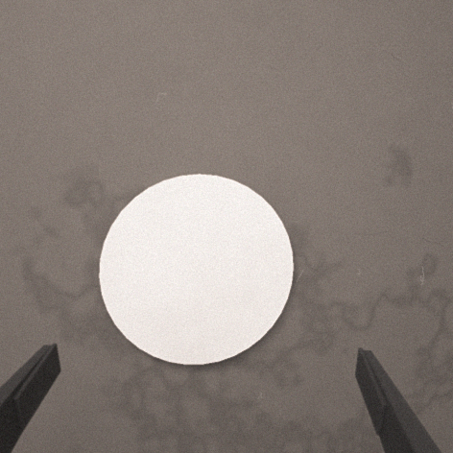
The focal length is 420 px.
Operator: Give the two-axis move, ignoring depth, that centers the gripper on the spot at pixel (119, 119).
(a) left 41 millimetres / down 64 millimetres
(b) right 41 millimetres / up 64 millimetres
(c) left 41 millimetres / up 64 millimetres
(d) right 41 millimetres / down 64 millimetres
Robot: (c) left 41 millimetres / up 64 millimetres
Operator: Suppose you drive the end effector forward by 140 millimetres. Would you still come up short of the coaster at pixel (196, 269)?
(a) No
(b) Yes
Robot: (a) No
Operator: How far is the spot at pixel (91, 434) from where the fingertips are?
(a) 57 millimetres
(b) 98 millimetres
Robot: (b) 98 millimetres
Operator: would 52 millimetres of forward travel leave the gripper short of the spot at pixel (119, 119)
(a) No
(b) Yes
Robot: (b) Yes
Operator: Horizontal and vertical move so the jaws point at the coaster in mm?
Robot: Left 10 millimetres / up 1 millimetre
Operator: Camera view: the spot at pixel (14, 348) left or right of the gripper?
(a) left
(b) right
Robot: (a) left
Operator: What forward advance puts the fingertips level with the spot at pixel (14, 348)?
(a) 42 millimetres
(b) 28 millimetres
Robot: (a) 42 millimetres
